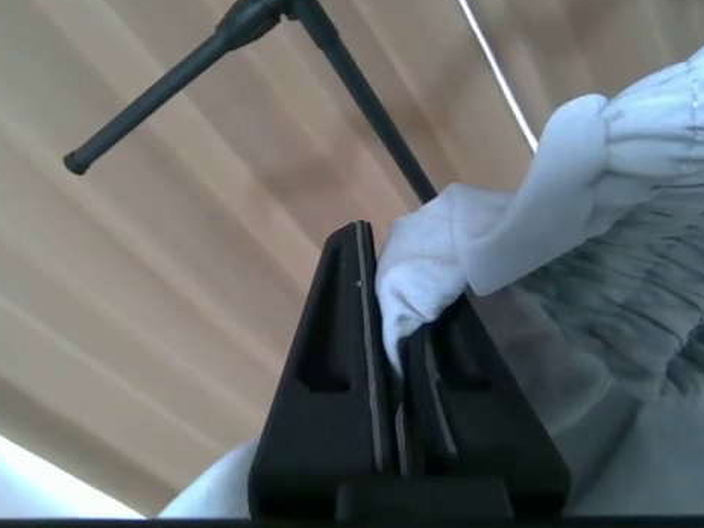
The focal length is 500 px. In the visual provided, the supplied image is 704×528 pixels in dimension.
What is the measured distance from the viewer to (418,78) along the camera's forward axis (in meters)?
0.650

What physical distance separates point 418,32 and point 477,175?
222mm

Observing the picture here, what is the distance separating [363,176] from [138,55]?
33.6cm

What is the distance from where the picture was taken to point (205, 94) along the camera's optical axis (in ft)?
2.134

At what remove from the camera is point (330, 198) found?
2.443 feet

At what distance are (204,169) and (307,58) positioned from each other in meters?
0.220

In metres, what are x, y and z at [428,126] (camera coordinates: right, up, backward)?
(0.107, 0.193, -0.694)

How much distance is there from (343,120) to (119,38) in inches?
11.87

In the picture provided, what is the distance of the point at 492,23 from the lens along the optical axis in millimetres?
597

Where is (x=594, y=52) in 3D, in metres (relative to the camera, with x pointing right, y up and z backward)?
(0.306, 0.268, -0.627)

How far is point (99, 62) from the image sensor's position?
0.622 meters

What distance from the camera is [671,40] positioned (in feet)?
2.044

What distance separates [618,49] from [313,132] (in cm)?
40.5

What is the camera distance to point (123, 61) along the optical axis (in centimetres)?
62.2

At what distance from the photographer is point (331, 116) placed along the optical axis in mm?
674

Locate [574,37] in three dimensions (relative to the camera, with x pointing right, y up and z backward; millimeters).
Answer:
(275, 281, -613)

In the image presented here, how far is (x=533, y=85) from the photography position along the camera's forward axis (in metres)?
0.641

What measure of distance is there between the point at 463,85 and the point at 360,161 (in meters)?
0.172
